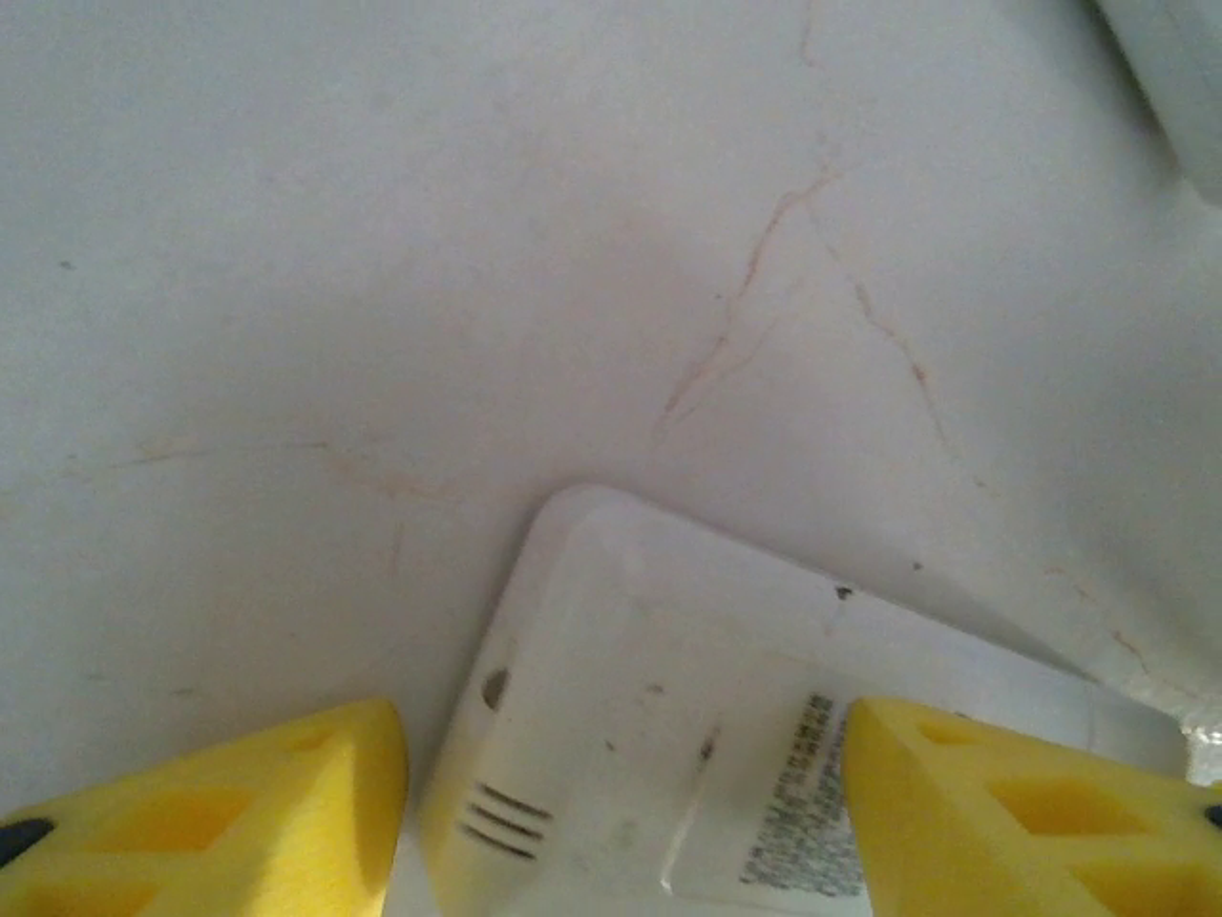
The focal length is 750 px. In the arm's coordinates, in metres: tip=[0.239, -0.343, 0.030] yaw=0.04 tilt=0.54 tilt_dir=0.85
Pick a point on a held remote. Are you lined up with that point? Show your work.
Held remote: at (650, 767)
Spot straight below the gripper: (624, 737)
Offset right in the picture: about -0.001 m
Offset up in the picture: about 0.001 m
Picture right, in the arm's axes = (cos(yaw), sin(yaw)) = (cos(0.04), sin(0.04)) = (0.999, 0.040)
Picture up, in the arm's axes = (-sin(yaw), cos(yaw)) = (-0.040, 0.999)
Move = offset right * picture right + offset up * picture up = -0.001 * (0.999, 0.040) + 0.001 * (-0.040, 0.999) = (-0.001, 0.001) m
New position = tip + move = (0.239, -0.343) + (-0.001, 0.001) = (0.238, -0.342) m
Length of the move = sqrt((-0.001)^2 + 0.001^2) = 0.001 m
Lined up (within 0.02 m)? 0.001 < 0.02, so yes
